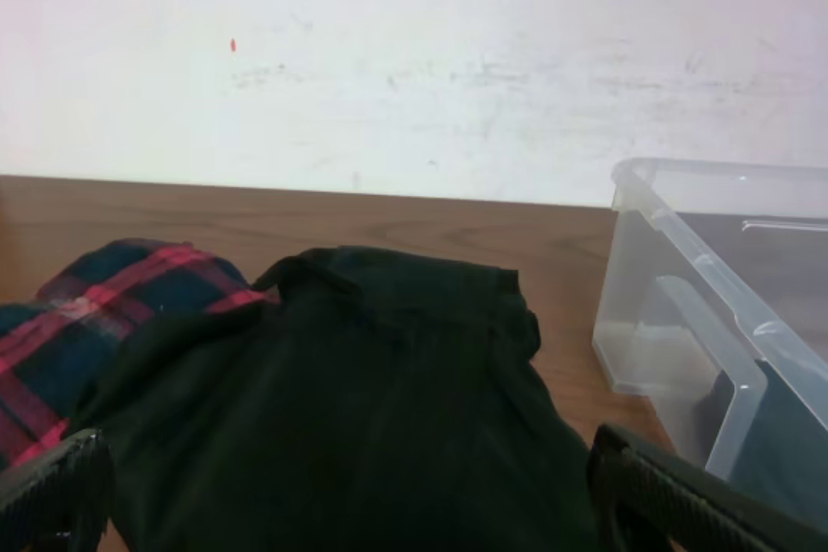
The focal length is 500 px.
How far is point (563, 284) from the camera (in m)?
0.45
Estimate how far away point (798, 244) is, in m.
0.35
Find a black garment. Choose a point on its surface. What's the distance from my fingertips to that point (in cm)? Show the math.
Where the fingertips would meet: pixel (335, 453), depth ~ 9.5 cm
Black garment: pixel (353, 400), depth ~ 27.2 cm
Ahead = object depth - fingertip depth = 27.2 - 9.5 = 17.7 cm
Right of the fingertips ~ 0.8 cm
Down from the fingertips ~ 3.4 cm
Distance = sqrt(ahead**2 + right**2 + down**2) = sqrt(17.7**2 + 0.8**2 + 3.4**2) = 18.0 cm
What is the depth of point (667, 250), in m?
0.28
